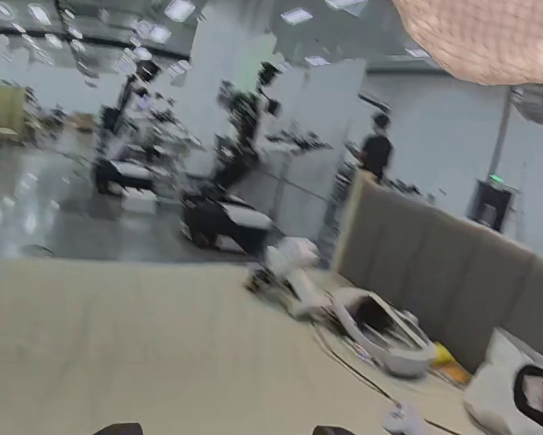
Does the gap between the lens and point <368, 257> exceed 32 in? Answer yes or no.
Yes.
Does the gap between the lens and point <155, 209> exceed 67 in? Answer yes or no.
Yes.
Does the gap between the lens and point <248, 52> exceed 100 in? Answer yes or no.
Yes.
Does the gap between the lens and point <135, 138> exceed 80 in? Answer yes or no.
Yes.
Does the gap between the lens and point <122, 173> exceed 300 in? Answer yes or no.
No.
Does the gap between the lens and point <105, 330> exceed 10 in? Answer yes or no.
Yes.
